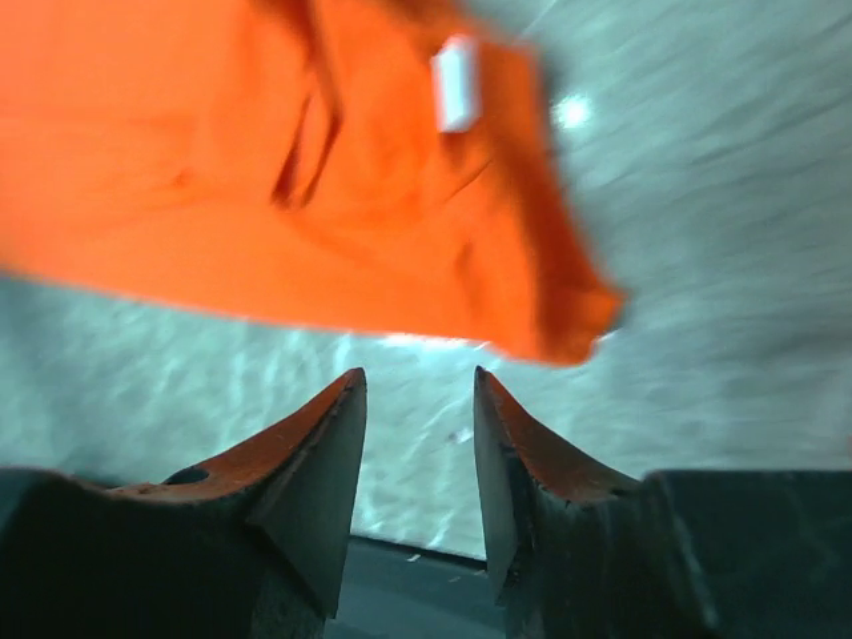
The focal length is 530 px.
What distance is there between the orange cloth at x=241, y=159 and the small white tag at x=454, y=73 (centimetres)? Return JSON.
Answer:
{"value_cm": 13.0}
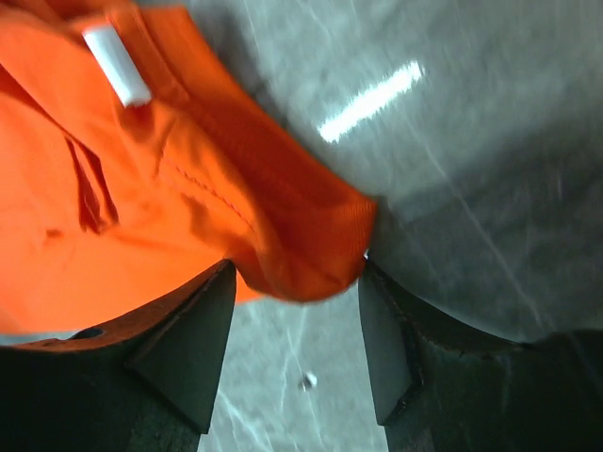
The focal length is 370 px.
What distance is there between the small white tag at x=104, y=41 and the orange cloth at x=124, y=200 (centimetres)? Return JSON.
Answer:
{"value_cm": 8.2}
